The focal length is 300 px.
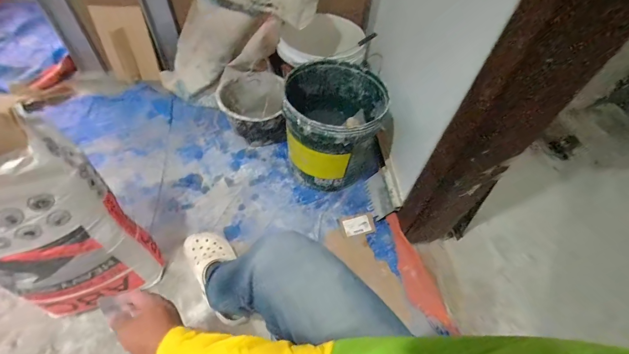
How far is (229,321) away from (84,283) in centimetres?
32.3

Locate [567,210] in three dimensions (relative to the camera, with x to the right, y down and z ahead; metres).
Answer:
(1.230, 0.165, 1.448)

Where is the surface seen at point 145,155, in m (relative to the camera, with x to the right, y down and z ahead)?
(-0.621, -0.079, 1.091)

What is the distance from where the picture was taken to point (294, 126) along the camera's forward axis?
81.4 centimetres

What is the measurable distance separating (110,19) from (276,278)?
4.255 ft

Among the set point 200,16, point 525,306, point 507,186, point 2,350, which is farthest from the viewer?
point 507,186

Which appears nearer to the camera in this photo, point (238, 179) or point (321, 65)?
point (321, 65)

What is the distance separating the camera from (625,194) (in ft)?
3.813

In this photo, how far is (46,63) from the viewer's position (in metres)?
1.371

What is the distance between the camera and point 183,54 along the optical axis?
1182 mm

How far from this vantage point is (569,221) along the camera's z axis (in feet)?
4.859

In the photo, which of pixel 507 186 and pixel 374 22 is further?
pixel 507 186

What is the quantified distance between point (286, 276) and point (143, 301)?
0.746 feet

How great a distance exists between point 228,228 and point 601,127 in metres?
1.329

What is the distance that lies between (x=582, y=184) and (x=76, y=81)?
2.303m

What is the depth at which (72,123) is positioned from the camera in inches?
44.74

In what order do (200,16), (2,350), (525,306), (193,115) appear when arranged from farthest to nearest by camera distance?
(193,115) → (200,16) → (525,306) → (2,350)

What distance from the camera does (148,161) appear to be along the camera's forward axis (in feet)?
3.579

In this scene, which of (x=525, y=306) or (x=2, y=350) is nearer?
(x=2, y=350)

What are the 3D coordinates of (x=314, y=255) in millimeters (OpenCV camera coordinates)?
(0, 109, 416)

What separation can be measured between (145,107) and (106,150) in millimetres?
242

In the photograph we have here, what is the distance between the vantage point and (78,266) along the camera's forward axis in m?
0.594

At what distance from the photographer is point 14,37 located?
1.495 m
